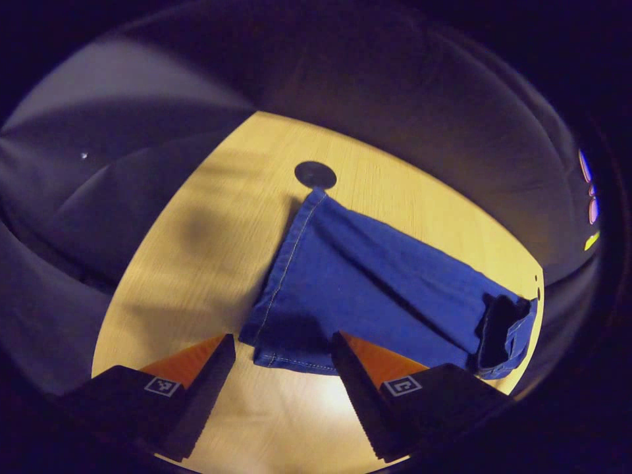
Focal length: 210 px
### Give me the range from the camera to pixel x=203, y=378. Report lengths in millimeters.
72 millimeters

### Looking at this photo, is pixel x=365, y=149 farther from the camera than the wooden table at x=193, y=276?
Yes

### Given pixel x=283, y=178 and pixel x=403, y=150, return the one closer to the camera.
Pixel x=283, y=178

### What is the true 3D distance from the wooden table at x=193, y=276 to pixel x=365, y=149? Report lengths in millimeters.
299 millimeters

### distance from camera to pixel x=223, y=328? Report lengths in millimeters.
148 millimeters

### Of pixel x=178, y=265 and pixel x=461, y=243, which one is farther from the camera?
Pixel x=461, y=243

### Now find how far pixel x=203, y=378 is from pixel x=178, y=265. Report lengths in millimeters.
124 millimeters

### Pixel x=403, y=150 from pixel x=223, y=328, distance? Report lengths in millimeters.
350 millimeters

